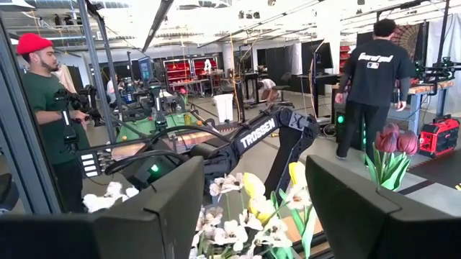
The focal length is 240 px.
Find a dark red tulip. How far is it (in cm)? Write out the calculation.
Position in the image: (407, 142)
Opposite edges: (405, 153), (411, 130)
Span in the image = sqrt((411 - 405)^2 + (153 - 130)^2) = 24 px
Real span ≈ 4.9 cm
Depth = focal length * real span / span in the image = 240 * 4.9 / 24 = 49.0 cm
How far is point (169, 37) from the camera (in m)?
4.23
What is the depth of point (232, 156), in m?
0.43
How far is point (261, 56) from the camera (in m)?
4.61
